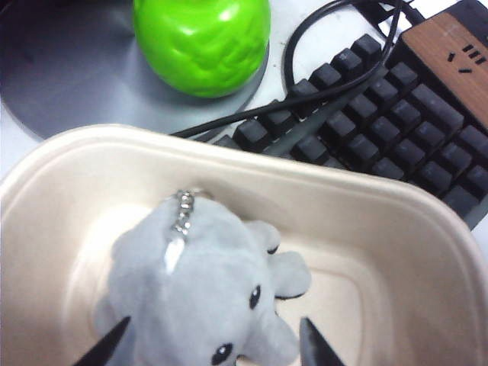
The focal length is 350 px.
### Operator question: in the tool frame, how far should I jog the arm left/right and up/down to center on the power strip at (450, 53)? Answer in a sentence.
In the end effector's frame, pointing the fingers straight at the power strip at (450, 53) calls for a shift of 14.5 cm to the right and 4.2 cm up.

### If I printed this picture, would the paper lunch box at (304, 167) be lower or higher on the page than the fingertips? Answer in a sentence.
In the picture, the paper lunch box at (304, 167) appears higher than the fingertips.

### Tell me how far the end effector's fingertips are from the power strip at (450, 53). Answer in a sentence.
Distance from the claw tips to the power strip at (450, 53) is estimated at 24.2 cm.

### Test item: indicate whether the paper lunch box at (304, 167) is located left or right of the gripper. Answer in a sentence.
Horizontally, the paper lunch box at (304, 167) is offset from the gripper to the right.

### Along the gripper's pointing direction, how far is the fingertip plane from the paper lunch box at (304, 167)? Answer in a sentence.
The paper lunch box at (304, 167) lies ahead of the gripper tips, along the gripper axis, by 6.0 cm.

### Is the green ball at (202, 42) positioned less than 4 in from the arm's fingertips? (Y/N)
N

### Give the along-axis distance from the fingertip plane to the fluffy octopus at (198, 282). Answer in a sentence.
Depth-wise, along the approach, the fluffy octopus at (198, 282) lies in front of the fingers by 1.4 cm.

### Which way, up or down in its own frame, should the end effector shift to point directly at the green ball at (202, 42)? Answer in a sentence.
To aim directly at the green ball at (202, 42), the end effector must shift, in its own frame, up.

